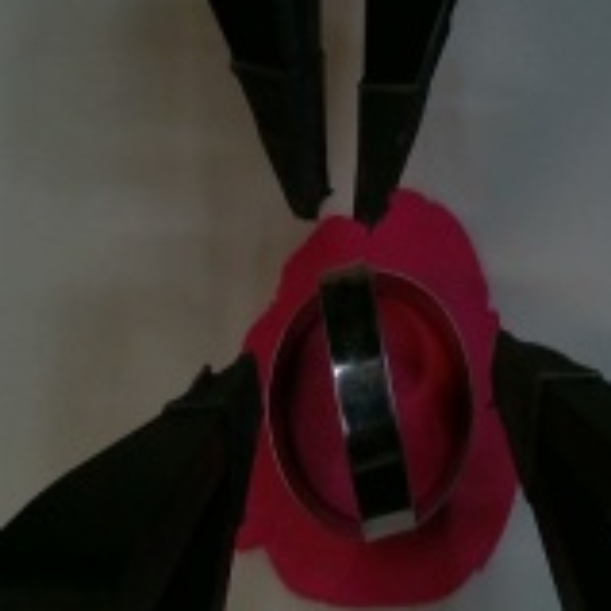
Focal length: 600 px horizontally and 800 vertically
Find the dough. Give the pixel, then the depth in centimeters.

(x=393, y=570), 19.3 cm

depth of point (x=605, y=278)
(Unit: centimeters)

20.0

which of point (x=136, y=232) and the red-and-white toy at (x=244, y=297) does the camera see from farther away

no red-and-white toy visible

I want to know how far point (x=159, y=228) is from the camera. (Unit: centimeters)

22.3

